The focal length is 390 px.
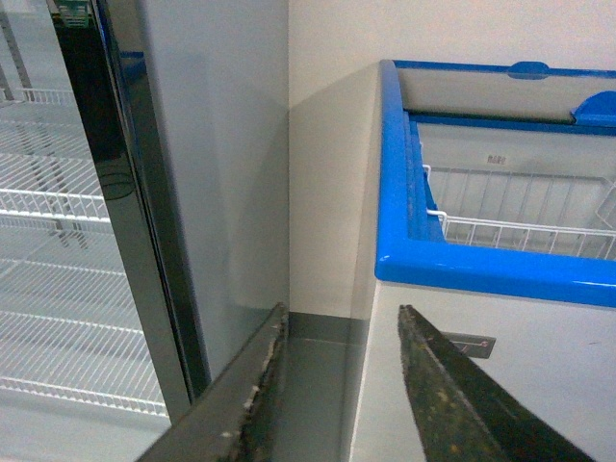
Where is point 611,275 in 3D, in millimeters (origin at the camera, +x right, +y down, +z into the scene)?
(213, 27, 267)

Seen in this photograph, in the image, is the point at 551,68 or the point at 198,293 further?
the point at 551,68

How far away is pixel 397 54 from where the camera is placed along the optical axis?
0.712m

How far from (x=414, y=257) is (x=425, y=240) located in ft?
0.112

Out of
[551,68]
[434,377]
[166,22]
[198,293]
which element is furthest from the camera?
[551,68]

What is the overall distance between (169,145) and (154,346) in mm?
213

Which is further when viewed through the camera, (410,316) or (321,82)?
(321,82)

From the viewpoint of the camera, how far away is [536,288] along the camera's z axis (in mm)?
270

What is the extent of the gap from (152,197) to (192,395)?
0.830 ft

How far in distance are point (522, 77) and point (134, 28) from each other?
0.616 meters

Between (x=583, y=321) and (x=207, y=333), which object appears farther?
(x=207, y=333)

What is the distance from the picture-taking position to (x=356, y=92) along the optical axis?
30.01 inches

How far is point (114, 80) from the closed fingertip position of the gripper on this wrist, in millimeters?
229

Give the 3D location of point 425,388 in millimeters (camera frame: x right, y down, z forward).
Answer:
(25, 32, 81)

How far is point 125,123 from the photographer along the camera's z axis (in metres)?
0.259

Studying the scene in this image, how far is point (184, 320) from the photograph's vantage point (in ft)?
1.259

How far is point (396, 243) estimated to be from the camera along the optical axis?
288 mm

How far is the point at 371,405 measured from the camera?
367 millimetres

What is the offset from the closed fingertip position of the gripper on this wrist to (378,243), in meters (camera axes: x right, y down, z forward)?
(0.045, -0.016, 0.192)

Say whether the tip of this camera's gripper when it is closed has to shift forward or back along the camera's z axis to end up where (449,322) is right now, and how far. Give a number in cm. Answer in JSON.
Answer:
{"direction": "forward", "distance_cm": 19.9}

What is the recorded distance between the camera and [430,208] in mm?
400

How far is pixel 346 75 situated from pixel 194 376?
23.73 inches

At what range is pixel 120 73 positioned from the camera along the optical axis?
245mm

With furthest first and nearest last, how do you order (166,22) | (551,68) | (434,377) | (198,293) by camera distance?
(551,68) > (198,293) > (166,22) > (434,377)

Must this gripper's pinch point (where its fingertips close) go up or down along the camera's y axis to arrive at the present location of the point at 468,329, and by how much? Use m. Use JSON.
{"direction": "down", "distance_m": 0.052}

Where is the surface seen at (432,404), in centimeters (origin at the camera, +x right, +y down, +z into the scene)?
(2.6, 3.4, 7.8)

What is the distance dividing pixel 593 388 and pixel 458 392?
34.2cm
